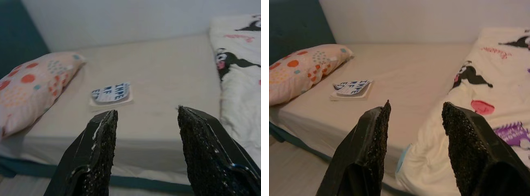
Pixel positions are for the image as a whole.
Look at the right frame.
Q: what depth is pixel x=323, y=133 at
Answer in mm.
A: approximately 776 mm
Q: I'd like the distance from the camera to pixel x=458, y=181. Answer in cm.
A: approximately 8.0 cm
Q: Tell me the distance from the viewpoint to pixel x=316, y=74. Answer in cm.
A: approximately 99.3 cm
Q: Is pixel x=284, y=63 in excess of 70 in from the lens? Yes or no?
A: no
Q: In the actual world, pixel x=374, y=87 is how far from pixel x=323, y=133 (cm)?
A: approximately 32.6 cm
